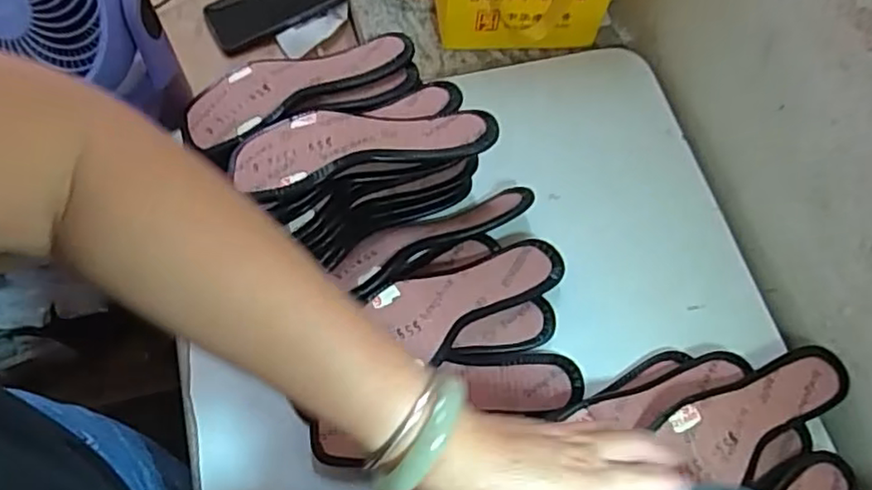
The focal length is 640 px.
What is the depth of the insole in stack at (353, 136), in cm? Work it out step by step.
Endpoints: (230, 170), (493, 119)
Physical size ~ 22.3 cm
Size in pixels = sqrt((493 - 230)**2 + (170 - 119)**2) = 268 px
Depth = focal length * physical size / size in pixels = 640 * 22.3 / 268 = 53.3 cm
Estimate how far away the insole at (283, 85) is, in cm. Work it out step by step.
Endpoints: (185, 132), (405, 37)
Physical size ~ 21.7 cm
Size in pixels = sqrt((405 - 185)**2 + (132 - 37)**2) = 240 px
Depth = focal length * physical size / size in pixels = 640 * 21.7 / 240 = 57.9 cm
